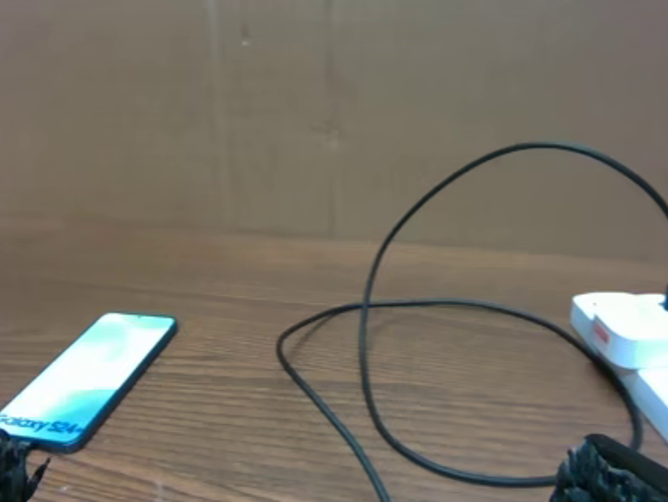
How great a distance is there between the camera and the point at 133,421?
0.374 meters

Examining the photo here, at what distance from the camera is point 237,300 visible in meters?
0.526

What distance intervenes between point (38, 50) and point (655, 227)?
2.402 ft

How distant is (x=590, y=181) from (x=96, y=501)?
521mm

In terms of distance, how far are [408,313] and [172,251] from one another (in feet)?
0.974

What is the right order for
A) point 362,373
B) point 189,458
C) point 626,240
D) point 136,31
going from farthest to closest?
1. point 136,31
2. point 626,240
3. point 362,373
4. point 189,458

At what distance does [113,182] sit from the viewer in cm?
70.7

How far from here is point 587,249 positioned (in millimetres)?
594

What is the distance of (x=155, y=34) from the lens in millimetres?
623

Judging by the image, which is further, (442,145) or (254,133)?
(254,133)

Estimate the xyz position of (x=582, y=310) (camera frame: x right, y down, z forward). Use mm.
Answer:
(198, 48, 449)

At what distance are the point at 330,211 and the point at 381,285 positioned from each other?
0.455ft

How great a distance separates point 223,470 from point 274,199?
38.2 centimetres

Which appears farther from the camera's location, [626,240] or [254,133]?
[254,133]

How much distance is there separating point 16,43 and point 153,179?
9.45 inches

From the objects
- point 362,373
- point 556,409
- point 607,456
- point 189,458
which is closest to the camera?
point 607,456

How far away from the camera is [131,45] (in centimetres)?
63.4

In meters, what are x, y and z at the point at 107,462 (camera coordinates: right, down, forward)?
(-0.144, 0.134, 0.339)

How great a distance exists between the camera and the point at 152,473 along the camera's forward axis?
0.331 m

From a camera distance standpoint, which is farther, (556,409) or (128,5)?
(128,5)

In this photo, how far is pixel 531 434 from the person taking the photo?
0.358 m

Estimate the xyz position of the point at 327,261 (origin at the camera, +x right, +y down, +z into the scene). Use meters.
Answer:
(-0.008, 0.011, 0.601)

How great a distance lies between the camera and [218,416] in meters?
0.376
